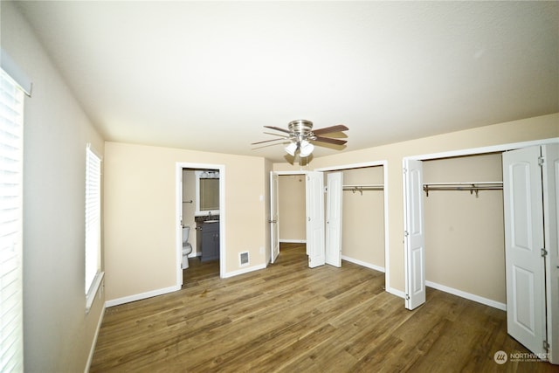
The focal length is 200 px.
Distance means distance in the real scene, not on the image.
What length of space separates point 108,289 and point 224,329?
75.0 inches

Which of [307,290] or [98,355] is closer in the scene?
[98,355]

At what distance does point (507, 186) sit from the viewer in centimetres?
232

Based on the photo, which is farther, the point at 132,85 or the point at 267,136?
the point at 267,136

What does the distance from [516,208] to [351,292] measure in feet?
7.66

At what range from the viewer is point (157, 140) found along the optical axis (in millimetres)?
2908

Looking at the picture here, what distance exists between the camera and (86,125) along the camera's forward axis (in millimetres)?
1947

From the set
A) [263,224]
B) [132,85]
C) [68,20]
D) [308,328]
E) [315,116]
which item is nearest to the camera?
[68,20]

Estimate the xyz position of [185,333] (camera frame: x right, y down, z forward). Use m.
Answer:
(-1.11, 1.74, 2.39)

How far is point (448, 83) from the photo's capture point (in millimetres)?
1445

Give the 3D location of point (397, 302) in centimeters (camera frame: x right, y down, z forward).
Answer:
(176, 173, 300)

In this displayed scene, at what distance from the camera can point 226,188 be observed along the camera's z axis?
156 inches

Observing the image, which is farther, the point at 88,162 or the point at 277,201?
the point at 277,201

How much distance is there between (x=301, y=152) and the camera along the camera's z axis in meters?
2.06

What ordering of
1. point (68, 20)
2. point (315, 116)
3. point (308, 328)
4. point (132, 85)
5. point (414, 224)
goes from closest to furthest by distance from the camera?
point (68, 20) < point (132, 85) < point (315, 116) < point (308, 328) < point (414, 224)

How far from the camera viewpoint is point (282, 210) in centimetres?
641

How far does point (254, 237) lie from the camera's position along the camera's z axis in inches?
167

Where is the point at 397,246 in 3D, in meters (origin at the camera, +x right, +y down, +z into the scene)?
(1.88, 0.96, 3.21)

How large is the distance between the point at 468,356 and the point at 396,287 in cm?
119

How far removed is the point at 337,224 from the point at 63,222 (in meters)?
4.20

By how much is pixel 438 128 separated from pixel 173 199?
13.1 feet

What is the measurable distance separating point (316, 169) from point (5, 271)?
4251 millimetres

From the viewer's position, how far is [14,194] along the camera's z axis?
821 mm
